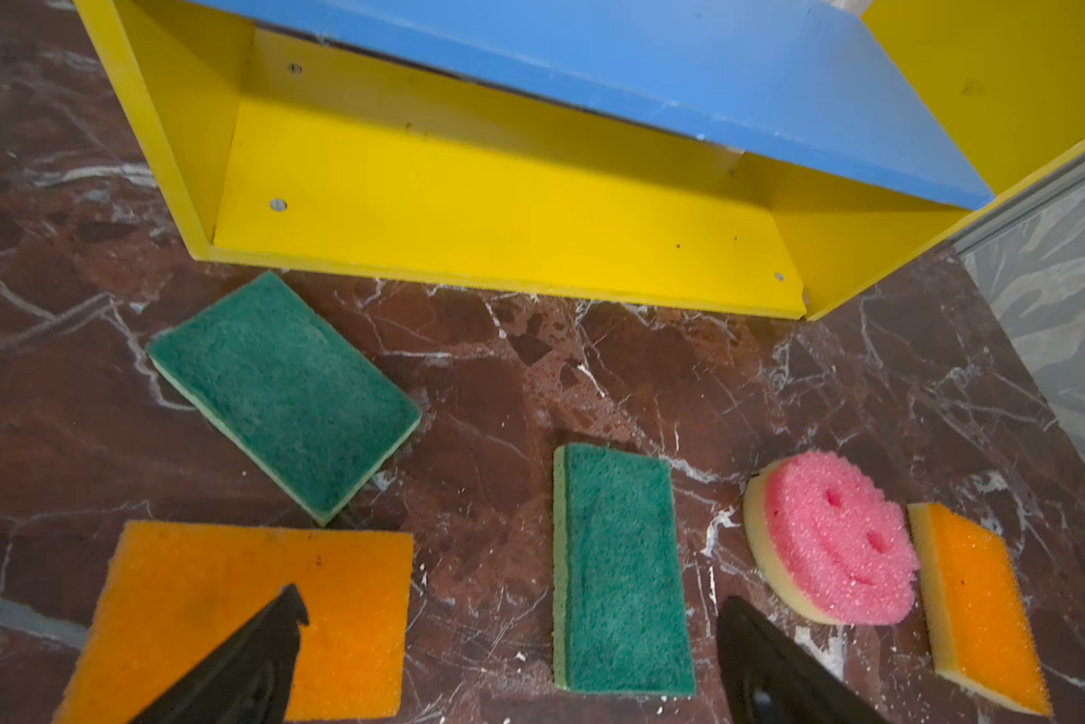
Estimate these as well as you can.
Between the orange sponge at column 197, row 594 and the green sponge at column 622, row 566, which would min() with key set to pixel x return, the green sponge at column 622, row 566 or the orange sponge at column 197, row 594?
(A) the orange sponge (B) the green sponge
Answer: A
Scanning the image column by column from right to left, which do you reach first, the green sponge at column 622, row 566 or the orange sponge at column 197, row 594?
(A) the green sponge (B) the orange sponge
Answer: A
